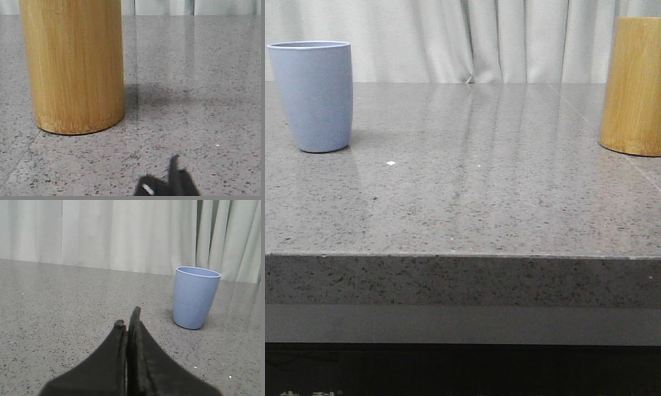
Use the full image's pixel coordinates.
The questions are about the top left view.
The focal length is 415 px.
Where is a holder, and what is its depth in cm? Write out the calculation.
Location: (70, 50)
Edges: (26, 51), (122, 46)
Size in pixels = √((122 - 26)² + (51 - 46)²) = 96 px
Real size ≈ 7.7 cm
Distance from the camera = focal length · real size / size in pixels = 415 · 7.7 / 96 = 33.3 cm
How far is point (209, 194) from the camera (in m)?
0.27
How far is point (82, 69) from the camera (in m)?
0.33
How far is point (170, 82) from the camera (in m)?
0.46
